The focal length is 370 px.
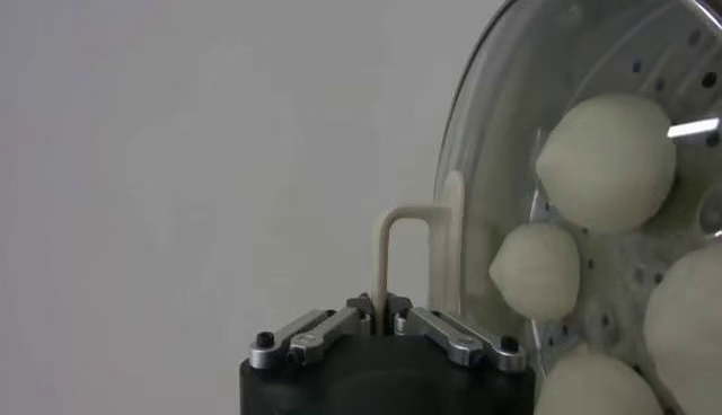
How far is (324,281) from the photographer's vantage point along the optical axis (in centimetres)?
50.8

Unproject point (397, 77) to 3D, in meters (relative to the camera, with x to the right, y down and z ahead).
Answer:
(0.046, -0.176, 0.494)

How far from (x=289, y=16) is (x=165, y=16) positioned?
0.529ft

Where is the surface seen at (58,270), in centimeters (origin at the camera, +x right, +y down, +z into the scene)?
(-40.8, 8.2, 49.2)

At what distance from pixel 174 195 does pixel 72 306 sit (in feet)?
0.67

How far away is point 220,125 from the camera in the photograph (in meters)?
0.49

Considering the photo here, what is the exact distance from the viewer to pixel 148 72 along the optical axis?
18.93 inches

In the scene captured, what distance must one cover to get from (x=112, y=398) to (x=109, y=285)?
15.5 centimetres

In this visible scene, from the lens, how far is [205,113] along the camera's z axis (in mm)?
488

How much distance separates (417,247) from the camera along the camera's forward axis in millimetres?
507

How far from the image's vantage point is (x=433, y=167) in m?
0.51

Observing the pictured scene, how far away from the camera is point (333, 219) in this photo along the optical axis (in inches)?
19.93

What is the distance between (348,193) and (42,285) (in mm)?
428

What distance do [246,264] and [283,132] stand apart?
18.5 centimetres

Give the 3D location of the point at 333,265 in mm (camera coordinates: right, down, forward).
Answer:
(-40, 77, 508)

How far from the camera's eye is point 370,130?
0.50 metres

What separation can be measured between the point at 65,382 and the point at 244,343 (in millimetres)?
246

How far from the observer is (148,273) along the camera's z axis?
49.8cm
